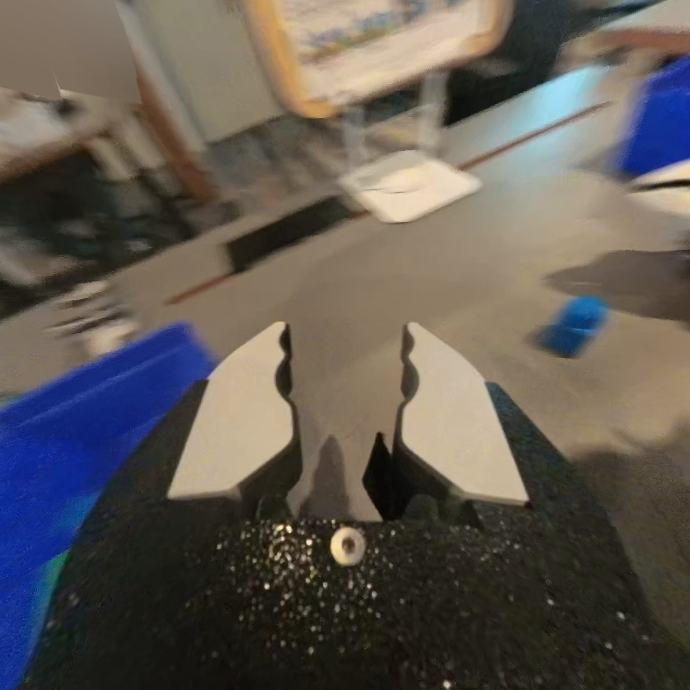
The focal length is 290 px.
Q: Need the camera-distance difference: pixel x=137, y=155 minus pixel x=73, y=223. I need it in cm. Just the number.
A: 133.7
Q: In terms of distance from the camera, by what margin does pixel x=316, y=268 exceed pixel x=672, y=623 in cm? Just the number.
A: 27.4
Q: I want to know how far pixel x=8, y=670 is from the camera. I need it in cm. Just the number.
A: 20.3
Q: Less than 570 cm from the camera: is that where pixel x=121, y=210 is? True or false?
A: true
Q: I'd like the distance from the camera to pixel x=645, y=388. I need it in cm. Just the number.
A: 26.3
Q: Pixel x=73, y=223 to pixel x=121, y=210, how far in cm? Just the number.
A: 115.7
